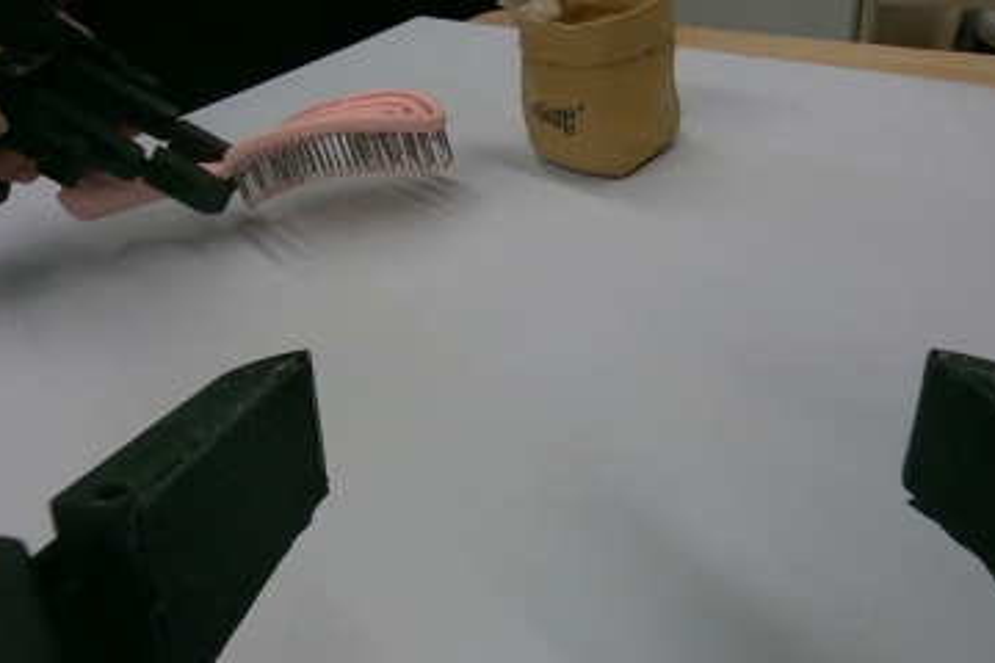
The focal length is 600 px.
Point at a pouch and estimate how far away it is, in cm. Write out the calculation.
Location: (598, 87)
Endpoints: (523, 89), (675, 89)
Apparent span = 675 - 523 = 152 px
Real span ≈ 7.6 cm
Distance from the camera = focal length · real span / apparent span = 600 · 7.6 / 152 = 30.0 cm
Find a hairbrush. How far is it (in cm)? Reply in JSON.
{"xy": [335, 142], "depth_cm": 30.5}
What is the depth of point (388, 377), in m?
0.230
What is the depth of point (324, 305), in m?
0.273
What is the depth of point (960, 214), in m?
0.240
